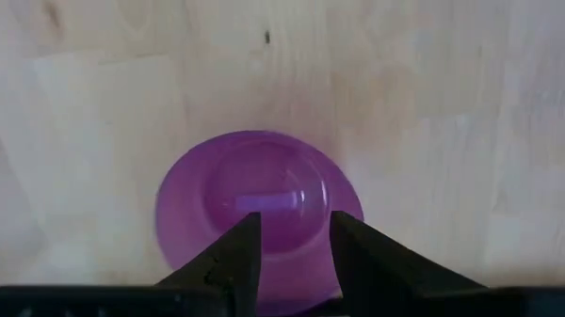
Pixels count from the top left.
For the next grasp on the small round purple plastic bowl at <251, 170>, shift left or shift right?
Left.

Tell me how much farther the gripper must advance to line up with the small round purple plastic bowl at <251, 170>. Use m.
0.087m.

